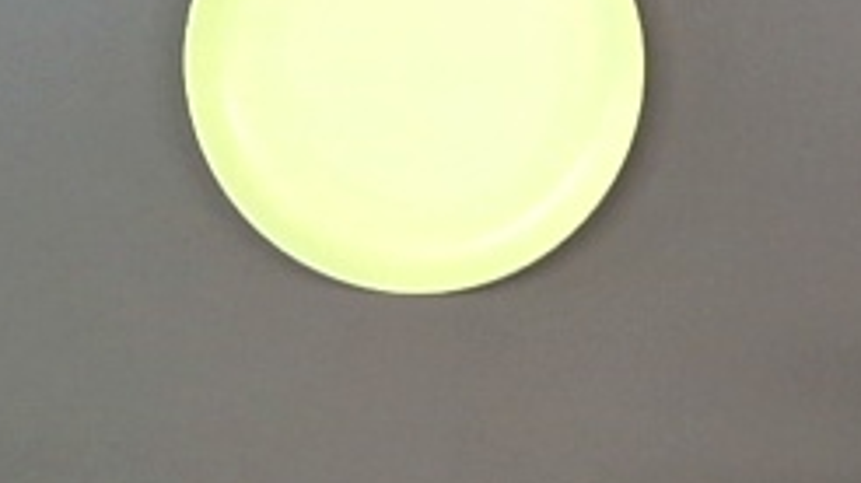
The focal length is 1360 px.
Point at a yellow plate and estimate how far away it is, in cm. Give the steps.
Location: (414, 36)
Edge pixels: (187, 64), (642, 64)
Size in the image = 642 − 187 = 455 px
Physical size ≈ 18.5 cm
Depth = focal length × physical size ÷ size in the image = 1360 × 18.5 ÷ 455 = 55.3 cm
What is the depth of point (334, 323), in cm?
58.0
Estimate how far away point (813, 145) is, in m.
0.576
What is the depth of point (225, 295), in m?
0.577
